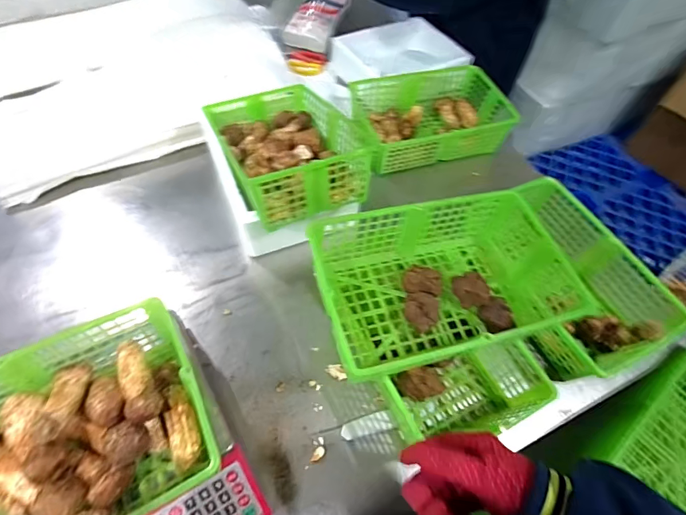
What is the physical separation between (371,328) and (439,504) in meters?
0.237

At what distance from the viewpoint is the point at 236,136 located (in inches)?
29.66

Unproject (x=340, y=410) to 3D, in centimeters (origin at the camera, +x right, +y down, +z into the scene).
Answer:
(-0.4, 23.8, 61.6)

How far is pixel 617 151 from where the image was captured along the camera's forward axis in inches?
64.86

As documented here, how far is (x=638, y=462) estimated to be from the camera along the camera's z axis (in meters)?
0.637

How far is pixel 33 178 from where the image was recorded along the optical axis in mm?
786

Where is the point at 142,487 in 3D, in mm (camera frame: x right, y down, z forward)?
(-229, 262, 452)

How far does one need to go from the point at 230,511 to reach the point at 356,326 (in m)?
0.281

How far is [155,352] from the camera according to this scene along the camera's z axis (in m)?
0.535

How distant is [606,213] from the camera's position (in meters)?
1.592

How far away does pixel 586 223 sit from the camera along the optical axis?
2.329ft

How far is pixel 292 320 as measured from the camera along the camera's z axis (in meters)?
0.687

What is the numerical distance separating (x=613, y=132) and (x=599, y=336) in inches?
54.93

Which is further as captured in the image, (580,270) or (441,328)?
(580,270)

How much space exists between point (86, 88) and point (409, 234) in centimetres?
84.2

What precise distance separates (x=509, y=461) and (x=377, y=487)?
0.278 metres

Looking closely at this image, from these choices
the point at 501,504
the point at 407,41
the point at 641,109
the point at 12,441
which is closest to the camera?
the point at 501,504

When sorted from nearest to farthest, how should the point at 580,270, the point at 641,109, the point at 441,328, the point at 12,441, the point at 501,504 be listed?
the point at 501,504 → the point at 12,441 → the point at 441,328 → the point at 580,270 → the point at 641,109

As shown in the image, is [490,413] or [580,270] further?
[580,270]

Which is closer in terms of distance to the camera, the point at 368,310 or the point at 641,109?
the point at 368,310

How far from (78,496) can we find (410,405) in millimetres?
426

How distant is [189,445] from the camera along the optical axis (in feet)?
1.471

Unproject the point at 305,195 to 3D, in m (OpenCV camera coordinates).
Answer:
(-0.056, -0.093, 0.601)
